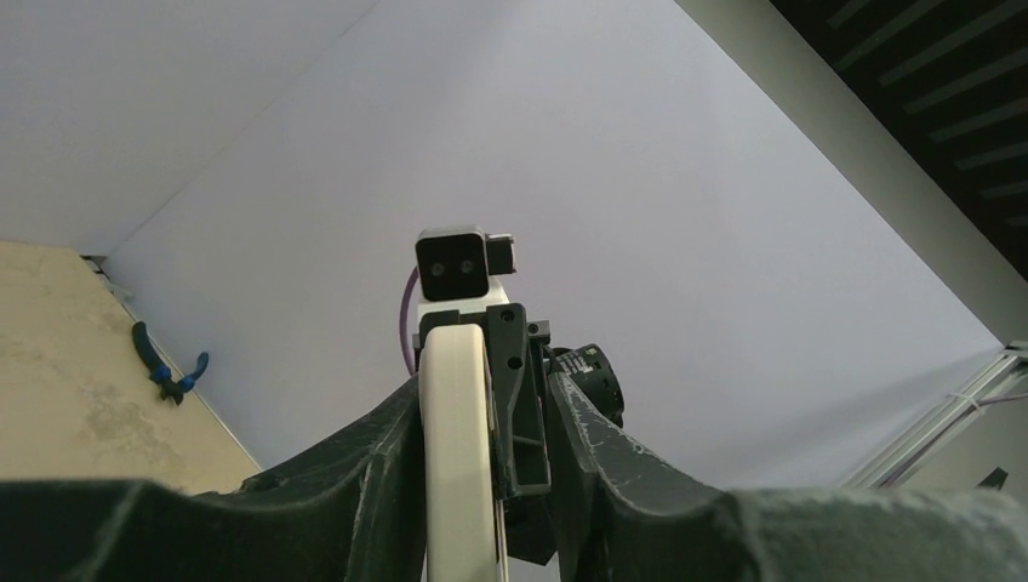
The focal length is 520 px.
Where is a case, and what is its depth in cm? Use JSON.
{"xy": [458, 461], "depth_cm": 10.0}
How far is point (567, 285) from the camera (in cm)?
79.7
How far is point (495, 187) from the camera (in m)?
0.809
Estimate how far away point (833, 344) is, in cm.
77.2
